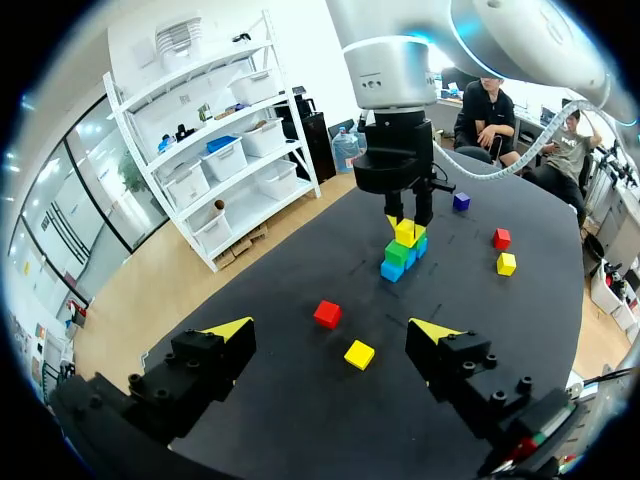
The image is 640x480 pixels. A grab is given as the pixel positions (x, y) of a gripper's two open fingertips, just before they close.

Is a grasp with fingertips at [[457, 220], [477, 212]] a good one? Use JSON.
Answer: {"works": false, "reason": "misses"}

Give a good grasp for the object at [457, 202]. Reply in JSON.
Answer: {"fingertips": [[451, 201], [470, 208]]}

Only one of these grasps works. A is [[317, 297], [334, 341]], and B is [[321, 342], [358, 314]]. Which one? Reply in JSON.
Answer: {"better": "A", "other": "slips"}

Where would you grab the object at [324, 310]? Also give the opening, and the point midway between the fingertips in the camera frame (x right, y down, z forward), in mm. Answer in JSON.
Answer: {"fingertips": [[310, 329], [344, 301]], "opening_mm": 72, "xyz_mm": [-3, 114, 326]}

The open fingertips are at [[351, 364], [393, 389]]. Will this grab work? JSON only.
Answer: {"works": false, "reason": "finger_hits_object"}

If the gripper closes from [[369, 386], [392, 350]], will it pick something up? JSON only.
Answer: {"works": false, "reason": "misses"}

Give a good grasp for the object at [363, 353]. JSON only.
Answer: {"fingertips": [[345, 349], [376, 366]]}

